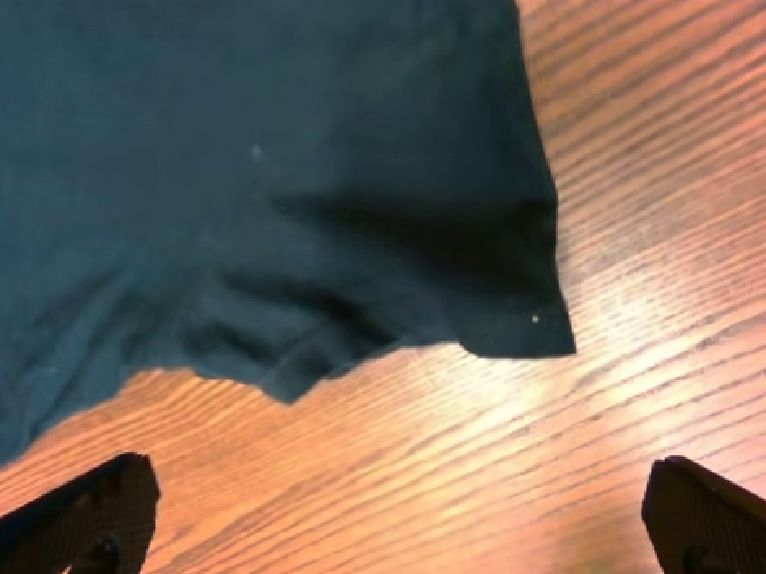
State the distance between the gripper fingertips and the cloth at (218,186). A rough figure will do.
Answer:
132 mm
